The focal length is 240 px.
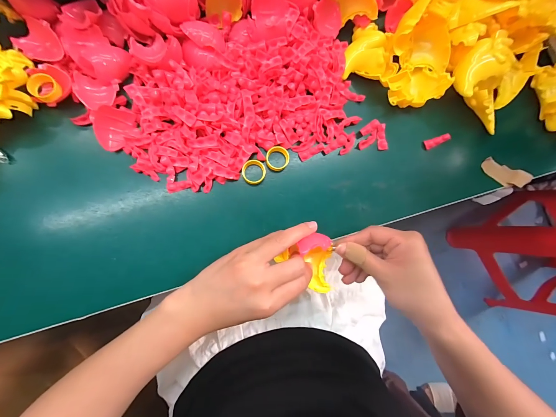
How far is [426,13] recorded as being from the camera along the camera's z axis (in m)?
0.263

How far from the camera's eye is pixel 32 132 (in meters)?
0.267

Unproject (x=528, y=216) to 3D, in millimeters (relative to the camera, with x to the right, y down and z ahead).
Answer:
(1163, 38, 1136)

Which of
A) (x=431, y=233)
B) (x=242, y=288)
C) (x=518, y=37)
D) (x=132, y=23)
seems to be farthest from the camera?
(x=431, y=233)

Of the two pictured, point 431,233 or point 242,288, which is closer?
point 242,288

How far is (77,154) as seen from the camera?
0.314 m

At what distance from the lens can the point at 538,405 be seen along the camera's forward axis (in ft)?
0.745

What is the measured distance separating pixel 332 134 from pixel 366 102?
67 mm

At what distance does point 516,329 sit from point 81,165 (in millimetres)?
1713

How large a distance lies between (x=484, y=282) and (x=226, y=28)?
4.247ft

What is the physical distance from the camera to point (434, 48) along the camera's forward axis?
28.5 centimetres

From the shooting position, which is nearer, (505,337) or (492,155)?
(492,155)

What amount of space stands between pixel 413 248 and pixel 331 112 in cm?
16.9

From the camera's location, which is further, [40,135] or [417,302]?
[40,135]

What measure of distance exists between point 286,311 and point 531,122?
1.332 ft

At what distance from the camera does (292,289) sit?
21.6 cm

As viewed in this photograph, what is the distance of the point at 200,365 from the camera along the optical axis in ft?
1.016

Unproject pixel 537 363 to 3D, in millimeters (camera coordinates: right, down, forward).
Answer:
(1237, 742, 1167)

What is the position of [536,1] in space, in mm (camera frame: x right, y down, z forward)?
(297, -238, 281)

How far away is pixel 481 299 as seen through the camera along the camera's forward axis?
3.545 feet

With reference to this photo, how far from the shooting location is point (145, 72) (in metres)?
0.262

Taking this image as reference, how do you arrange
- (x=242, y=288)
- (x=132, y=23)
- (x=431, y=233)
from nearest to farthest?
1. (x=242, y=288)
2. (x=132, y=23)
3. (x=431, y=233)

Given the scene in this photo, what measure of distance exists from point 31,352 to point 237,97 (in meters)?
0.488
